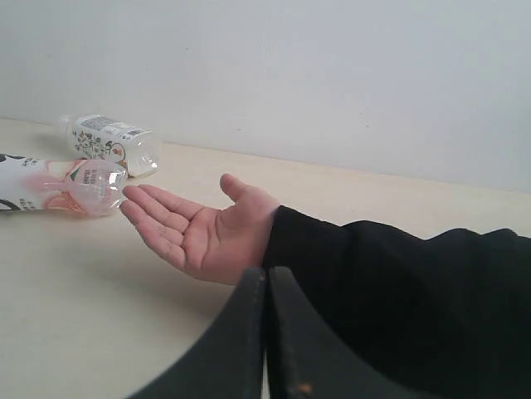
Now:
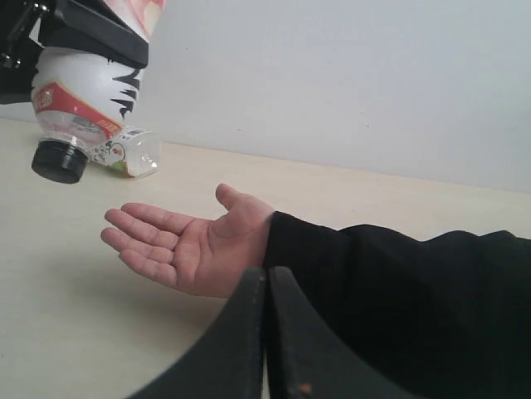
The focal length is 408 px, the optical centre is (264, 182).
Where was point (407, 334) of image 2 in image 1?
[408, 330]
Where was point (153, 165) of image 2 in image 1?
[153, 165]
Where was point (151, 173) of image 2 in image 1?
[151, 173]
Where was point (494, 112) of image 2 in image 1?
[493, 111]
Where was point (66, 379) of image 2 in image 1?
[68, 377]
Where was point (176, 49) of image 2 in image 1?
[176, 49]
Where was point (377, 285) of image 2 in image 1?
[377, 281]
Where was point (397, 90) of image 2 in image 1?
[397, 89]
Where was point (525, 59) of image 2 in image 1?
[524, 58]
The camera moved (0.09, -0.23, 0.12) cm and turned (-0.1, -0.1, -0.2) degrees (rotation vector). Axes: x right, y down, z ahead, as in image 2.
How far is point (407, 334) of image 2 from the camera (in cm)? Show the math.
Same point in image 1: (408, 330)
Lens distortion: small
Without the rotation = (408, 330) rotated by (0.1, 0.1, 0.2) degrees = (408, 330)
Parallax in y = 330 - 334 = -4 px, too small to triangulate
Depth ≈ 23.7 cm
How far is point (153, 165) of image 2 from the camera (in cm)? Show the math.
Same point in image 1: (153, 165)
Lens distortion: small
Without the rotation = (153, 165) rotated by (0.1, 0.1, 0.2) degrees = (154, 164)
Parallax in x = 154 - 153 = 1 px, too small to triangulate
Depth ≈ 62.0 cm
